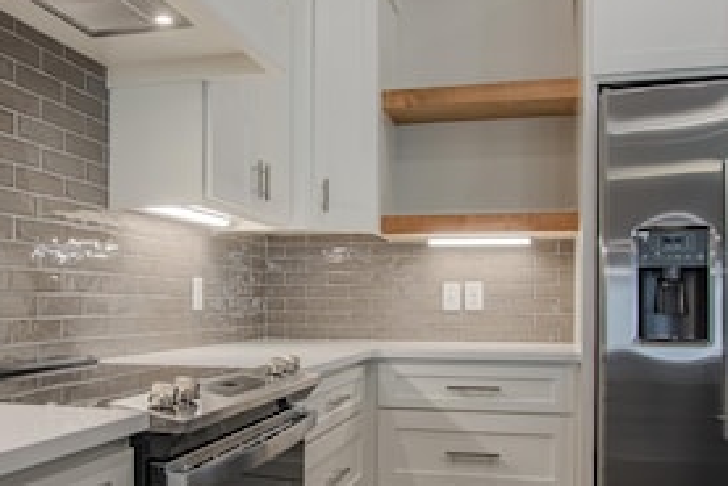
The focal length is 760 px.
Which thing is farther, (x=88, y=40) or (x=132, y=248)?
(x=132, y=248)

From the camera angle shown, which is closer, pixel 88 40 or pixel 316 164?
pixel 88 40

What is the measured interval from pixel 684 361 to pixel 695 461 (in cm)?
31

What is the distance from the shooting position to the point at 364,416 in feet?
8.68

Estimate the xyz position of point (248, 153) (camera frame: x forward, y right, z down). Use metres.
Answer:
(2.47, -0.38, -0.28)

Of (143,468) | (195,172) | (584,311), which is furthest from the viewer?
(584,311)

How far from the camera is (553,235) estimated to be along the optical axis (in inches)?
118

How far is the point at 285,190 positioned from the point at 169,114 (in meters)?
0.72

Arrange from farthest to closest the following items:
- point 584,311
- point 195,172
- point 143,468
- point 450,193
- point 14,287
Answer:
point 450,193 → point 584,311 → point 195,172 → point 14,287 → point 143,468

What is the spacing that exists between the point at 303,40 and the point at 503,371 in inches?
55.8

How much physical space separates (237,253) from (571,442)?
1.47 metres

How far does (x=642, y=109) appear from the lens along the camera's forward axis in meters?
2.52

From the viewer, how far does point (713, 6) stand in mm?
2622

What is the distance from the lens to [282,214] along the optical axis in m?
2.78

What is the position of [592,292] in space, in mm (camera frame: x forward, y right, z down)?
(2613, 745, 177)

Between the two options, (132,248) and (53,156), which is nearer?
(53,156)

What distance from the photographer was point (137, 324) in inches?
90.8

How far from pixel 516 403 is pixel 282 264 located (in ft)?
4.05

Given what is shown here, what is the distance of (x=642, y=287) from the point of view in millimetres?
2481

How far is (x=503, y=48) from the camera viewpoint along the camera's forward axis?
3.34m

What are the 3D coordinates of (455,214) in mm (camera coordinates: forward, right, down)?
(3317, 375, -109)

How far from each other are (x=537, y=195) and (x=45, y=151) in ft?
6.72

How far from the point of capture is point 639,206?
248 centimetres
